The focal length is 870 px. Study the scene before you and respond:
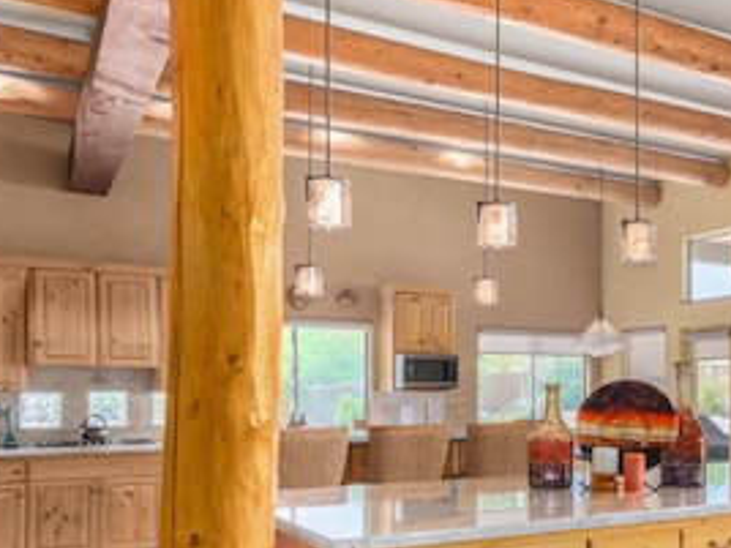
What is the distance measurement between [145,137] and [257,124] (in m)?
6.01

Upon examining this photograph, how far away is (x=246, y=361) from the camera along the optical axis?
7.58ft

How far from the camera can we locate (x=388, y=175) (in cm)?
899

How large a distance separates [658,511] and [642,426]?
0.55 meters

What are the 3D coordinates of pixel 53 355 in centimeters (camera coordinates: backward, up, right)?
(-721, -67, -233)

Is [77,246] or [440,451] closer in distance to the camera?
[440,451]

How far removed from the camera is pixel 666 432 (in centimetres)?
322

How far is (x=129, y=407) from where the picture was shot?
25.4ft

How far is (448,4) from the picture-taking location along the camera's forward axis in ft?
15.2

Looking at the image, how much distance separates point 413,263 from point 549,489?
579 centimetres

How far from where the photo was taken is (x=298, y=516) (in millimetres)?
2749

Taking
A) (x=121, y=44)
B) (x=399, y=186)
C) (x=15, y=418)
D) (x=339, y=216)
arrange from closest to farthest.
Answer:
1. (x=339, y=216)
2. (x=121, y=44)
3. (x=15, y=418)
4. (x=399, y=186)

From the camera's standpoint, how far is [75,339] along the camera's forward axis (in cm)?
729

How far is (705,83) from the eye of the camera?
251 inches

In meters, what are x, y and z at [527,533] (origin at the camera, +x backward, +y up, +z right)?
(-2.53, -0.78, 0.49)

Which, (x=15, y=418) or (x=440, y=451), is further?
(x=15, y=418)

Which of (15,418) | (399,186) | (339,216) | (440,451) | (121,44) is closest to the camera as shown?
(339,216)

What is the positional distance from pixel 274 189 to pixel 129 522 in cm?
515

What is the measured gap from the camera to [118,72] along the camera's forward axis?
5050 mm

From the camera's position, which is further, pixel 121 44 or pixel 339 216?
pixel 121 44

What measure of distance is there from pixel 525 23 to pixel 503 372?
16.9 feet

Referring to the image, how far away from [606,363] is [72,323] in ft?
18.0

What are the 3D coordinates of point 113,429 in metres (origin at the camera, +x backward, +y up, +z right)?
(-7.67, -1.33, -2.05)
